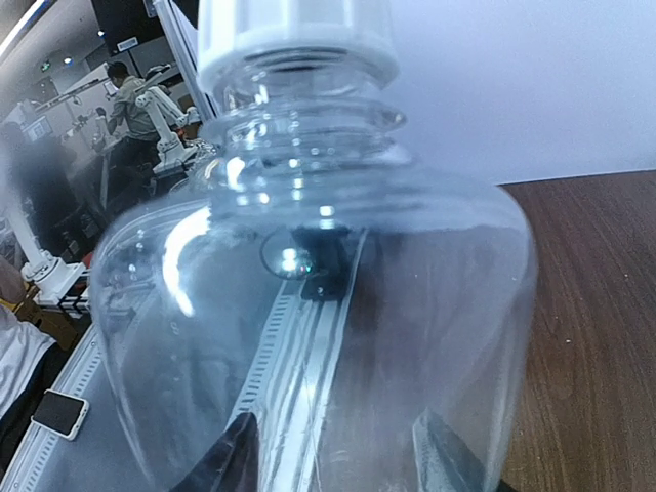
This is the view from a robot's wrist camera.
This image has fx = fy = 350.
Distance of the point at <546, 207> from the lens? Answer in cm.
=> About 52.8 cm.
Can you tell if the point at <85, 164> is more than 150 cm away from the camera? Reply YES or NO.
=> YES
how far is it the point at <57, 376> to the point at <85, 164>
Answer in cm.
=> My estimate is 281.5 cm.
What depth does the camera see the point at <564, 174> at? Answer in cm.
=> Maybe 61.6 cm.
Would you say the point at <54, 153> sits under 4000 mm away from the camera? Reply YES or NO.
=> YES
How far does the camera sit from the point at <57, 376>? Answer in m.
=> About 0.552 m.
